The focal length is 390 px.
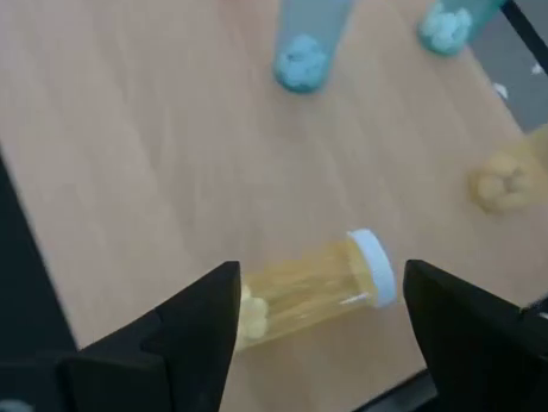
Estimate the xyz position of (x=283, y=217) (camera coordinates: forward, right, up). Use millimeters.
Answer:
(148, 4, -4)

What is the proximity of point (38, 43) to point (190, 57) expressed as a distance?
0.061 metres

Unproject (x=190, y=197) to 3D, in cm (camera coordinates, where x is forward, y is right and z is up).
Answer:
(14.7, -3.2, 0.3)

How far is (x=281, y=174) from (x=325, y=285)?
0.047 meters

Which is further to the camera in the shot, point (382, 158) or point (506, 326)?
point (382, 158)

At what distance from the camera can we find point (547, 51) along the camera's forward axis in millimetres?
1350

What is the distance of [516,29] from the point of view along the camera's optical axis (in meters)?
1.366

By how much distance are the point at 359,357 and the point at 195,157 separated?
0.319 feet

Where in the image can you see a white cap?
(375, 267)

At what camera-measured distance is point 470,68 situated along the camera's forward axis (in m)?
0.168

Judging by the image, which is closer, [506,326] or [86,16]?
[506,326]

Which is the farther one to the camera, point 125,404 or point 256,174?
point 256,174

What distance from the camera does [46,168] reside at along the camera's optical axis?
0.479 ft

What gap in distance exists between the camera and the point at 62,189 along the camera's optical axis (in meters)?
0.145

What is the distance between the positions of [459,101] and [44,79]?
172mm

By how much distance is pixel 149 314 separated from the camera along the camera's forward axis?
0.072 metres

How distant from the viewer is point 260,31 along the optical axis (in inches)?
6.53

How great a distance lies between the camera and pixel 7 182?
0.145 metres

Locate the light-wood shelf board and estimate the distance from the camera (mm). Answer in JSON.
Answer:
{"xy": [140, 172], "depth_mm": 148}
